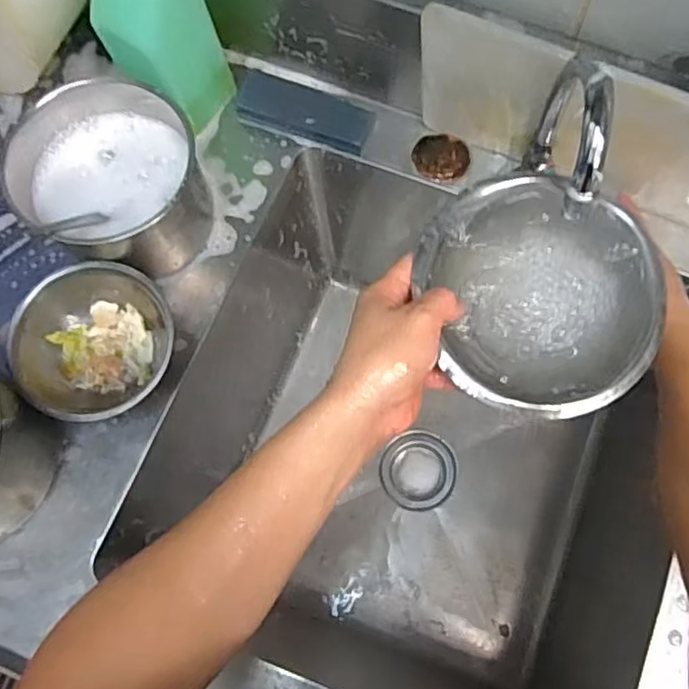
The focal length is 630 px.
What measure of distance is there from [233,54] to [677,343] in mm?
593

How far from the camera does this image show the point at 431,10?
55.0 cm

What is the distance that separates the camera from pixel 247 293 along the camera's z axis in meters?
0.757

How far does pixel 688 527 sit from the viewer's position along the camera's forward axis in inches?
15.93

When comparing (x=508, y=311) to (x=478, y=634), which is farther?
(x=478, y=634)

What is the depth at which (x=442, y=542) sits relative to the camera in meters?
0.932

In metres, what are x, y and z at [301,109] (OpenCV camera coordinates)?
(-0.047, -0.266, 0.732)

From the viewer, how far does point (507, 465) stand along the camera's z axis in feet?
3.128

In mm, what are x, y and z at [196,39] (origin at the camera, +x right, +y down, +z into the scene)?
(-147, -306, 661)

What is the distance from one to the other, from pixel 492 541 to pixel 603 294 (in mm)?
606

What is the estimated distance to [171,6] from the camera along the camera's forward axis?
613 mm

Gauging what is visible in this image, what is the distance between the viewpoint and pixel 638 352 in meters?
0.410

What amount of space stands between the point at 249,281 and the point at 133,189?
0.517ft

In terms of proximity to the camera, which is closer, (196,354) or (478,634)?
(196,354)

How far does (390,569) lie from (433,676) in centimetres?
15.8

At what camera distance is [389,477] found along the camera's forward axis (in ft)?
3.203

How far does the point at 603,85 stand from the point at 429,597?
2.453 feet

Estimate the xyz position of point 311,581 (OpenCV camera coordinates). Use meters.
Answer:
(-0.048, 0.356, 0.936)

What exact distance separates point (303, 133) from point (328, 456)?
0.478 meters

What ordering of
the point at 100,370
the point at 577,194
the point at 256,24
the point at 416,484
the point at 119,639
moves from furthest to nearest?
the point at 416,484 > the point at 256,24 > the point at 100,370 > the point at 577,194 > the point at 119,639

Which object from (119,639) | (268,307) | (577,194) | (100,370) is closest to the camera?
(119,639)

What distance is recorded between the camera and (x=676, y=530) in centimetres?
41.5

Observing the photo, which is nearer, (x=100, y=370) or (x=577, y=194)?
(x=577, y=194)
